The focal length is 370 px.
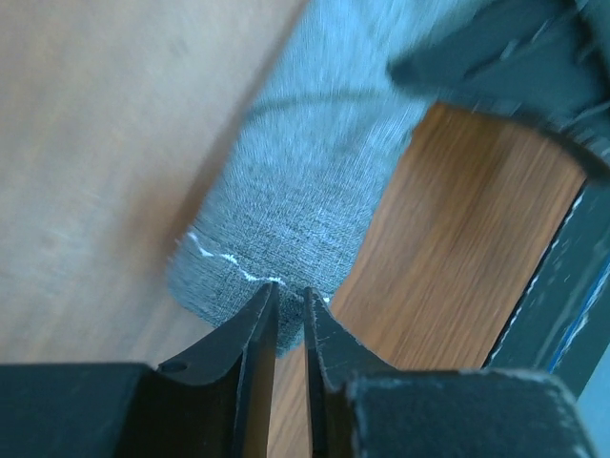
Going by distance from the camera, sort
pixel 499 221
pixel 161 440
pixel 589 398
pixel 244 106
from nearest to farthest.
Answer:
1. pixel 161 440
2. pixel 244 106
3. pixel 499 221
4. pixel 589 398

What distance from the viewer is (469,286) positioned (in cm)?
26.3

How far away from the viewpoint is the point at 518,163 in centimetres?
25.7

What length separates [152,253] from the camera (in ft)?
0.626

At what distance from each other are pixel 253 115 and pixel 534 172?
0.207 meters

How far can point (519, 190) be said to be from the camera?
0.861ft

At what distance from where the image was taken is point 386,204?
0.753 ft

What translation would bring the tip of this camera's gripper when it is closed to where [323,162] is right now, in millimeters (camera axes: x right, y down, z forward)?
(14, -57, 25)

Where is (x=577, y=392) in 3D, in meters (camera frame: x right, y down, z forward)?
(0.227, 0.137, 0.313)

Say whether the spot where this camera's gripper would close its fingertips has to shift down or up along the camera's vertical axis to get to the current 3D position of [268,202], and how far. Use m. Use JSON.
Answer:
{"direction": "up", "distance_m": 0.038}

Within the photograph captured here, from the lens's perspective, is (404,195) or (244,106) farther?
(404,195)

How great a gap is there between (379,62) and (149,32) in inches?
4.33

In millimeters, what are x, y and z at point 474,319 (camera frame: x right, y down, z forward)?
(119, 64, 270)

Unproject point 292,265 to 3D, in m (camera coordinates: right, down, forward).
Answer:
(-0.008, 0.015, 0.164)

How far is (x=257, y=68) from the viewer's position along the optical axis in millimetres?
191

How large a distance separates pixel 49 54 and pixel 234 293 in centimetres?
13.3

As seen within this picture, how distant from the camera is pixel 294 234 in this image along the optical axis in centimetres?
16.6

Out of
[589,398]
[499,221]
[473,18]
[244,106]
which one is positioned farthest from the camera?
[589,398]

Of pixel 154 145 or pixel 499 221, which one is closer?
pixel 154 145

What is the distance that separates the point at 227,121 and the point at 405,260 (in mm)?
138

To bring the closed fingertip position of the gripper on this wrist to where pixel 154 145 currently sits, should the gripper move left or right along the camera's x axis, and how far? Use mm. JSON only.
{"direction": "left", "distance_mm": 69}

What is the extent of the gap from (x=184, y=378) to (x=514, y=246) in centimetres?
27.0

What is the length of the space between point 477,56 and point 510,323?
0.674 feet

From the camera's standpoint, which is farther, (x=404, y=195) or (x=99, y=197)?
(x=404, y=195)

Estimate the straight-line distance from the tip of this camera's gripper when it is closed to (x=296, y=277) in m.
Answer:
0.017

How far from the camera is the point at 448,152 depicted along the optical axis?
0.237 meters

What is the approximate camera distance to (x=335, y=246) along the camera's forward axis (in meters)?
0.168
